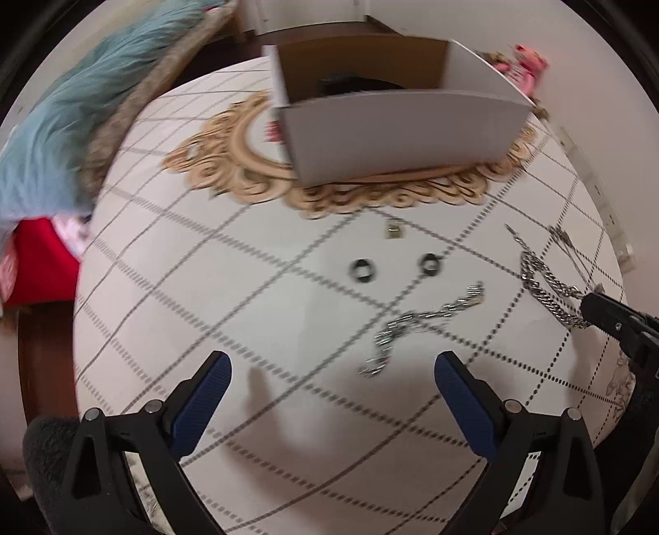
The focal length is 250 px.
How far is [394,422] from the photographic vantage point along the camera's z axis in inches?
4.73

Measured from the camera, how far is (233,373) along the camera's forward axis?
0.437ft

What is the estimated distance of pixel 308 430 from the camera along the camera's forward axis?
12.2 centimetres

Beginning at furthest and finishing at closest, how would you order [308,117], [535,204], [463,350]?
[535,204]
[463,350]
[308,117]

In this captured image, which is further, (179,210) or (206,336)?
(179,210)

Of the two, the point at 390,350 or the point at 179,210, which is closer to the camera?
the point at 390,350

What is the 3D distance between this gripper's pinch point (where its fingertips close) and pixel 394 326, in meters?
0.037

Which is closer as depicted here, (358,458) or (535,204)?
(358,458)

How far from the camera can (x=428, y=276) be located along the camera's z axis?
0.474ft

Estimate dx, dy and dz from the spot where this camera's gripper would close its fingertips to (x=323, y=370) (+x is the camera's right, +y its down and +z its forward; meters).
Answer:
(-0.004, 0.015, 0.001)

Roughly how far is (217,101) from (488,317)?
34.5 centimetres

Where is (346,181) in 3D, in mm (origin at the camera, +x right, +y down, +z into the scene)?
(10, -69, 168)

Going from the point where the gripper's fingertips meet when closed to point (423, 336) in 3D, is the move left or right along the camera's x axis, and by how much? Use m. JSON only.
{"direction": "right", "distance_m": 0.052}

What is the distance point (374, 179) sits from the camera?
16.7 cm

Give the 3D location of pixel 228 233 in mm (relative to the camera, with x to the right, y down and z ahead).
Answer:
(-71, -32, 162)

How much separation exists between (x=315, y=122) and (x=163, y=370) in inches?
7.02

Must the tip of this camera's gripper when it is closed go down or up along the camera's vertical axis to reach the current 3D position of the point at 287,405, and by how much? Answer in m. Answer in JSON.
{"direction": "down", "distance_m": 0.035}

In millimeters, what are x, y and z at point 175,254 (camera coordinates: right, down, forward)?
(-115, -18, 160)

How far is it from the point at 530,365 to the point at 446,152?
15.9cm

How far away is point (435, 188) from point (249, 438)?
0.205 meters

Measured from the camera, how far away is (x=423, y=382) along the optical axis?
126mm

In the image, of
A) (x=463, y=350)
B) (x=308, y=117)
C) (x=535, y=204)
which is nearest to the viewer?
(x=308, y=117)

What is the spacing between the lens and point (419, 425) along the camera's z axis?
0.389ft

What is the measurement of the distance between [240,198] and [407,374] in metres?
0.161

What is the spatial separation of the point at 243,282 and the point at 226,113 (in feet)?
0.652

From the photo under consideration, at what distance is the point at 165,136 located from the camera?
211mm

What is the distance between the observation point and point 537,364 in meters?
0.121
